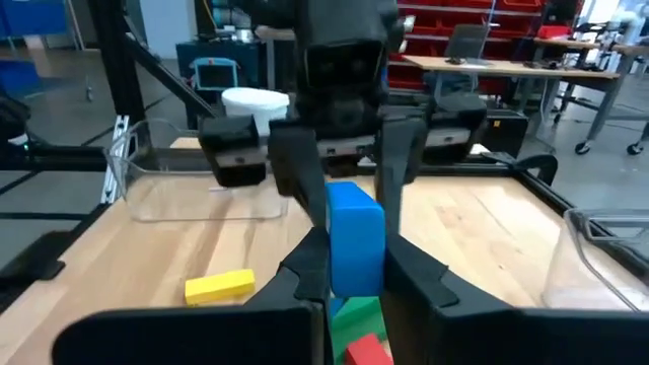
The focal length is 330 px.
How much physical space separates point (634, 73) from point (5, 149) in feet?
15.318

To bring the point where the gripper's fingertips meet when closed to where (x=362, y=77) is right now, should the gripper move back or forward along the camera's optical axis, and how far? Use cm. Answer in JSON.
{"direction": "forward", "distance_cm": 9.4}

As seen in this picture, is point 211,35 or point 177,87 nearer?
point 177,87

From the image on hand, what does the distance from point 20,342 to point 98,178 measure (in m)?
2.456

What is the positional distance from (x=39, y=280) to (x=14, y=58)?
4.697 m

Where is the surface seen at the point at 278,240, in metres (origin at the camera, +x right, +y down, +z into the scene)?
(-0.068, 0.077, 0.450)

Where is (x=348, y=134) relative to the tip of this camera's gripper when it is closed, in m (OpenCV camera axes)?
(0.003, -0.051, 0.109)

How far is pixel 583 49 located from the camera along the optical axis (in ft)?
10.790

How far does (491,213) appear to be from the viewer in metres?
0.536

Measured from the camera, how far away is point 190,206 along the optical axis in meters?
0.513

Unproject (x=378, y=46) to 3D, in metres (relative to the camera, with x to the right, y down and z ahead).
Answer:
(0.028, -0.076, 0.181)

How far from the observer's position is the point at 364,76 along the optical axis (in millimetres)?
202

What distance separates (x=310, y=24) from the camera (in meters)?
0.180

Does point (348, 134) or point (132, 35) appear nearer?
point (348, 134)

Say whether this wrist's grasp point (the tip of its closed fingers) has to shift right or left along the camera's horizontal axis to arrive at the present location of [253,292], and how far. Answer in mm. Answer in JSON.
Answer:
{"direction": "left", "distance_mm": 94}

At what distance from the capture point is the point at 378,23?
0.180 m

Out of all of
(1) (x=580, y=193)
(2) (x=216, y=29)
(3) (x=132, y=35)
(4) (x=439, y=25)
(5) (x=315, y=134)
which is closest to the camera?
(5) (x=315, y=134)

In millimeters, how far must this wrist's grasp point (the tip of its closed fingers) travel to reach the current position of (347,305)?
237

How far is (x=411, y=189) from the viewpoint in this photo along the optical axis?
599mm

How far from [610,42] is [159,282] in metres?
3.946

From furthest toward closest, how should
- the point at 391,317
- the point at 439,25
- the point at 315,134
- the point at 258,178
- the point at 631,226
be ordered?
1. the point at 439,25
2. the point at 631,226
3. the point at 258,178
4. the point at 315,134
5. the point at 391,317

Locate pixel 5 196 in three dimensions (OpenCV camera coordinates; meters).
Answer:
(-2.038, 0.077, 2.067)

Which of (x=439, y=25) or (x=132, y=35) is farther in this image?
(x=439, y=25)

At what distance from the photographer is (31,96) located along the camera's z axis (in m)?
3.421

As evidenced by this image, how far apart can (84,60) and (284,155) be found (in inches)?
226.55

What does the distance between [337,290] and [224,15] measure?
9.528 ft

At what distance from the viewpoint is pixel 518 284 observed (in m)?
0.394
